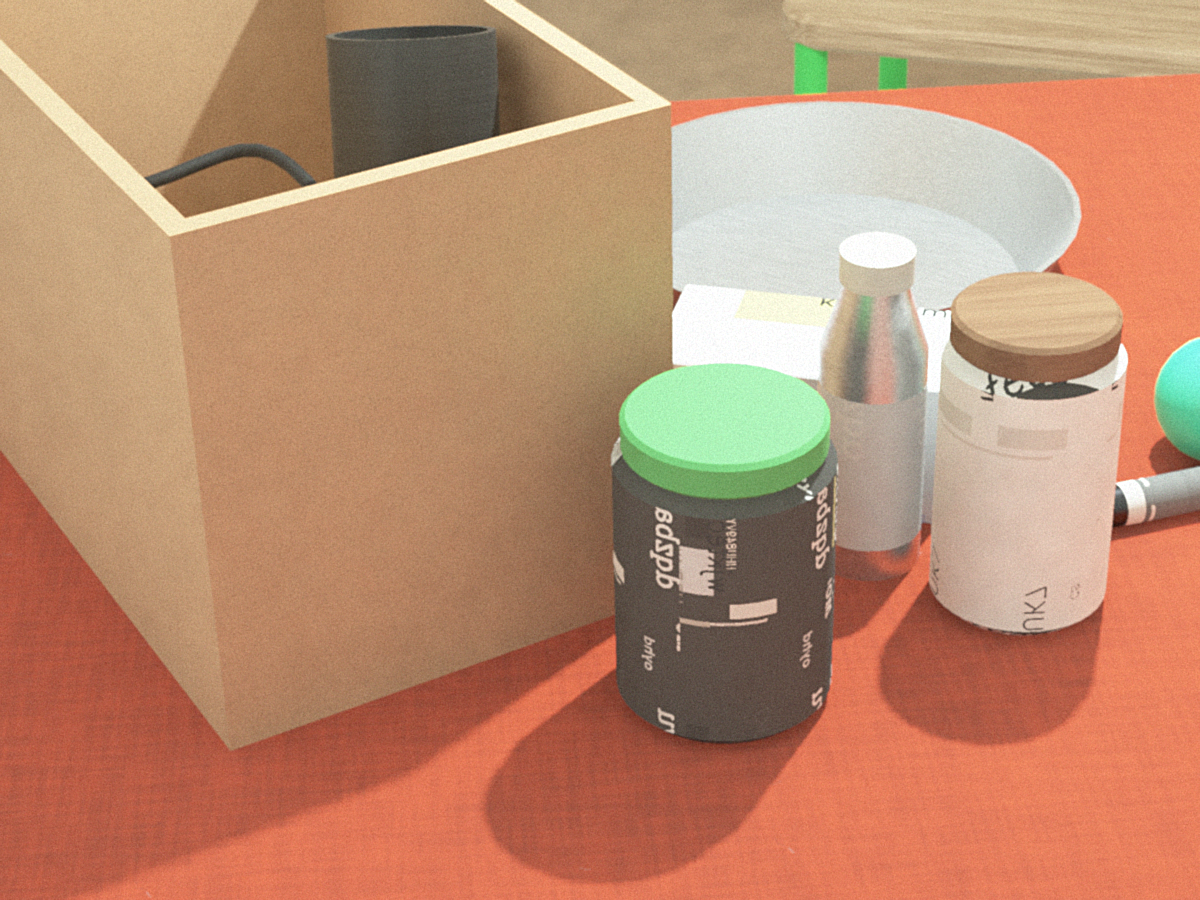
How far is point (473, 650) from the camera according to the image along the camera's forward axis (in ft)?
3.464

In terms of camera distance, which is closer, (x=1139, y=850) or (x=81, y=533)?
(x=1139, y=850)

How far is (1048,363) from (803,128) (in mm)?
434

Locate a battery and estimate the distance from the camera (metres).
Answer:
(1156, 497), 1.127 metres

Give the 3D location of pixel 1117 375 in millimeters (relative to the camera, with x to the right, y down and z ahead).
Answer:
(199, -29, 1018)

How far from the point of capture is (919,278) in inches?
52.09

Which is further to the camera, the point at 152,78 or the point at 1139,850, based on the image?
the point at 152,78

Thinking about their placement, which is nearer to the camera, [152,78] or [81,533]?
[81,533]

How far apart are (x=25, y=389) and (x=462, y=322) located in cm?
25.1

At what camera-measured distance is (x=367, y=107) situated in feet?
3.378

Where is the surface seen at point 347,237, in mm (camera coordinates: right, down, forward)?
(-89, -75, 937)

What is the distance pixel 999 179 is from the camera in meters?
1.364

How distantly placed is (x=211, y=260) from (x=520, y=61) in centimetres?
20.3

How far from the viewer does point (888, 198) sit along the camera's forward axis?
4.596 ft

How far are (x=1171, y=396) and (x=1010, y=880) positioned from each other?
0.967 feet

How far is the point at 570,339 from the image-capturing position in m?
1.010

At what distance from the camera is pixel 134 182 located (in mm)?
937

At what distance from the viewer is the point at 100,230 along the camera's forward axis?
97.0cm
